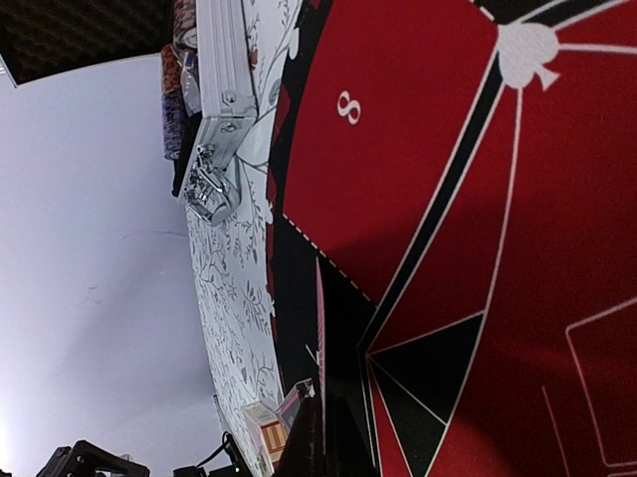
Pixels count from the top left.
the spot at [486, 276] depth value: 7 centimetres.
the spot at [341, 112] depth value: 11 centimetres.
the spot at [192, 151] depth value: 22 centimetres.
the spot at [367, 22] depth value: 9 centimetres.
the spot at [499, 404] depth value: 7 centimetres.
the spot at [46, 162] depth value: 45 centimetres.
